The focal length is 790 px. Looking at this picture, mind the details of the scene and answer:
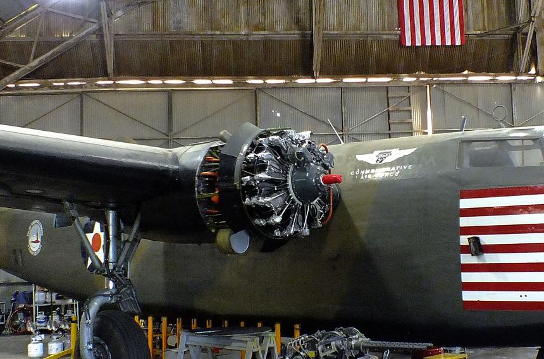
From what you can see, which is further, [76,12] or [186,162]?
[76,12]

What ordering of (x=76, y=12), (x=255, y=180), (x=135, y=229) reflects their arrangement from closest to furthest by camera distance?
(x=255, y=180) < (x=135, y=229) < (x=76, y=12)

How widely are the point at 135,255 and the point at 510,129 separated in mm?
7034

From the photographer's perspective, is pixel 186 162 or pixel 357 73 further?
pixel 357 73

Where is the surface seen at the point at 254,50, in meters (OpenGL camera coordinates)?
(-0.61, 4.77, -29.15)

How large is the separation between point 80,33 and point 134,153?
19304 mm

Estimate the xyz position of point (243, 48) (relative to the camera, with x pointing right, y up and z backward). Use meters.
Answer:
(-1.03, 4.83, -29.13)

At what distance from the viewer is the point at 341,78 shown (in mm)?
29051

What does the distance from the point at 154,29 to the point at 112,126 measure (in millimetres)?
3804

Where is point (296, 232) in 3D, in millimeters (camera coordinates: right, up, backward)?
(306, -647, -9603)

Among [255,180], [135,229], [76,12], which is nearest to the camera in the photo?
[255,180]

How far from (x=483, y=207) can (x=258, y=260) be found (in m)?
3.71

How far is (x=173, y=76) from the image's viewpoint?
29252 millimetres

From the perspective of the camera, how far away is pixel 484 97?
2904 cm

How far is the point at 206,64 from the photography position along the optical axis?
2930 centimetres

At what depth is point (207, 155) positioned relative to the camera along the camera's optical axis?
10069 millimetres

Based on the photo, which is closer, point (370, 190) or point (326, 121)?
point (370, 190)

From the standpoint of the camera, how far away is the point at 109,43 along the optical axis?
28.2m

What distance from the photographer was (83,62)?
2914 cm

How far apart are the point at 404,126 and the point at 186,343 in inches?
738

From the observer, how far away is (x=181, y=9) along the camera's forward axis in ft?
94.9

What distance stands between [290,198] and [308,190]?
0.27 m

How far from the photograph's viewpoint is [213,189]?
9687 mm
